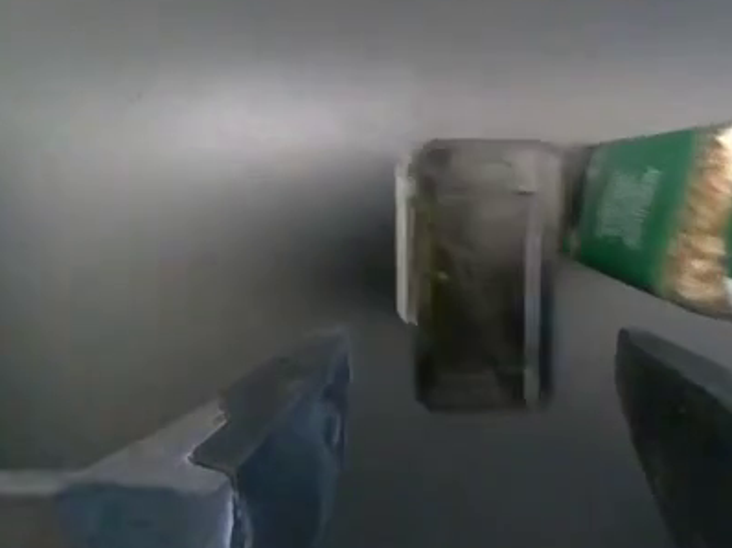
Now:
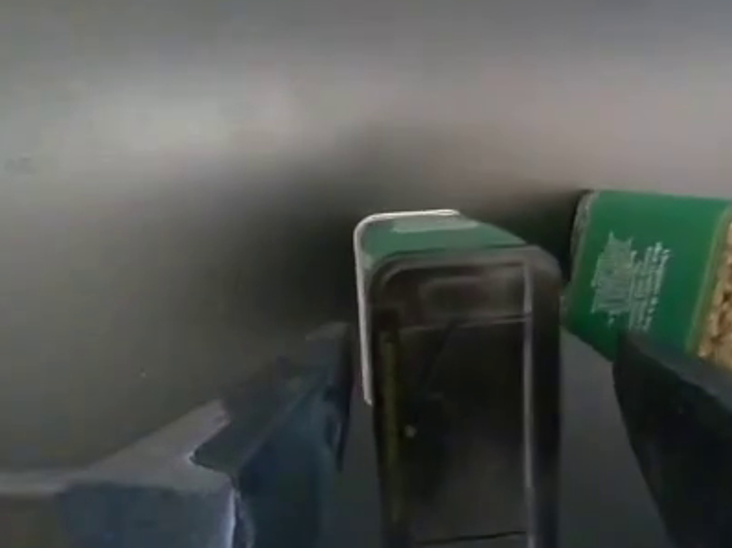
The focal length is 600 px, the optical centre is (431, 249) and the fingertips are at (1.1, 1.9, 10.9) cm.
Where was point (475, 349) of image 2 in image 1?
[493, 222]
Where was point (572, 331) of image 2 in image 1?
[577, 260]
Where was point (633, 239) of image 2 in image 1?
[631, 171]
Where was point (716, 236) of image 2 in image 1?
[693, 150]
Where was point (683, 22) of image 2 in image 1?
[689, 6]
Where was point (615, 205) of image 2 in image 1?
[618, 149]
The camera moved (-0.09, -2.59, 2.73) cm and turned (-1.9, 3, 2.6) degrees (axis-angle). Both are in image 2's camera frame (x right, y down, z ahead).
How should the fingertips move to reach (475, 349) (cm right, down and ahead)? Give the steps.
In image 1: (493, 222)
Lens distortion: small
With the camera's turn undone = (493, 222) rotated by (1.9, -3, -2.6) degrees = (460, 200)
Shift in y = 200 − 349 = -149 px
Pixels from centre = 200 − 249 = -49 px
Depth = (focal length × move down − pixels from centre × move ahead) / shift = (600 × (-2.59) − (-49) × 2.73) / (-149) = (-1554 − (-133.77)) / (-149) = -1420.23 / (-149) = 9.5 cm
Right of the camera = (x − centre x) × depth / focal length = (475 − 431) × 9.5 / 600 = 0.7 cm
Down from the camera = (y − centre y) × depth / focal length = (349 − 249) × 9.5 / 600 = 1.6 cm
From the fingertips = (right, down, depth) − fingertips = (0.7, 1.6, 9.5) − (1.1, 1.9, 10.9) = (-0.4, -0.3, -1.4) cm
If I closed now, would that point be between the fingertips? yes
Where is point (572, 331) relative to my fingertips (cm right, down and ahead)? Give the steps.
In image 1: (577, 260)
Lens distortion: small
With the camera's turn undone = (577, 260) rotated by (1.9, -3, -2.6) degrees = (544, 234)
Shift in y = 234 − 331 = -97 px
Pixels from centre = 234 − 249 = -15 px
Depth = (focal length × move down − pixels from centre × move ahead) / shift = (600 × (-2.59) − (-15) × 2.73) / (-97) = (-1554 − (-40.95)) / (-97) = -1513.05 / (-97) = 15.6 cm
Right of the camera = (x − centre x) × depth / focal length = (572 − 431) × 15.6 / 600 = 3.7 cm
Down from the camera = (y − centre y) × depth / focal length = (331 − 249) × 15.6 / 600 = 2.1 cm
From the fingertips = (right, down, depth) − fingertips = (3.7, 2.1, 15.6) − (1.1, 1.9, 10.9) = (2.6, 0.2, 4.7) cm
If I closed now, would that point be between the fingertips? no
